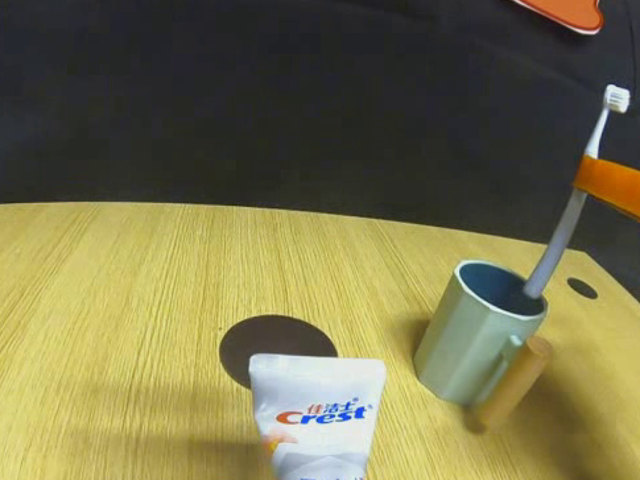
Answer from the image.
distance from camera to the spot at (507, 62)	54.1 cm
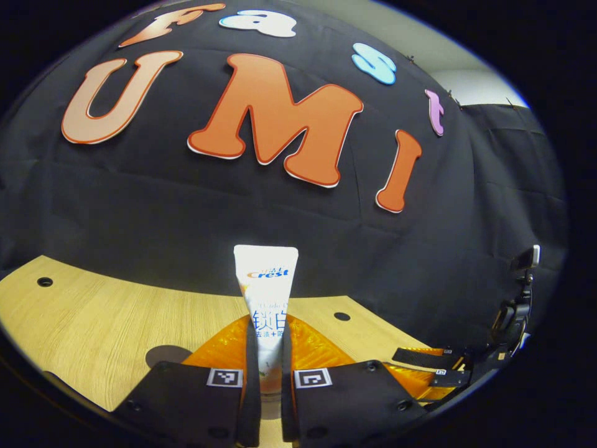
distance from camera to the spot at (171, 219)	40.8 cm
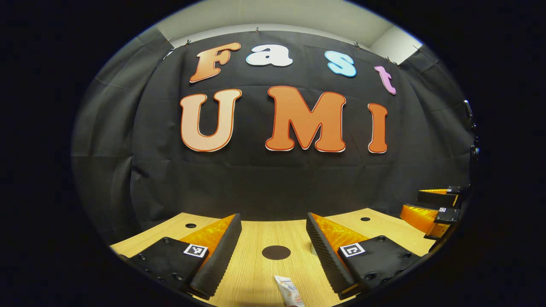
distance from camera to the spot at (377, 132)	54.5 cm
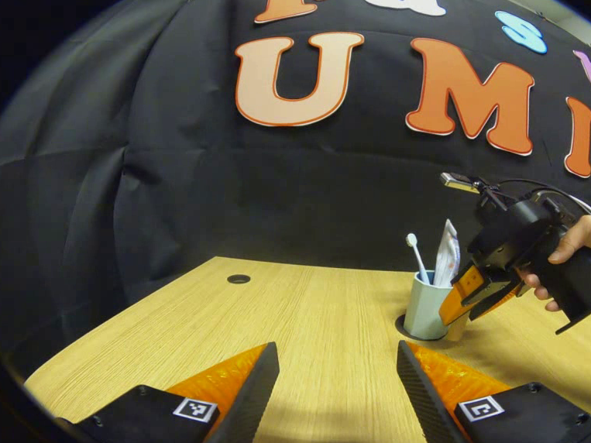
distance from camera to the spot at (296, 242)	65.9 cm
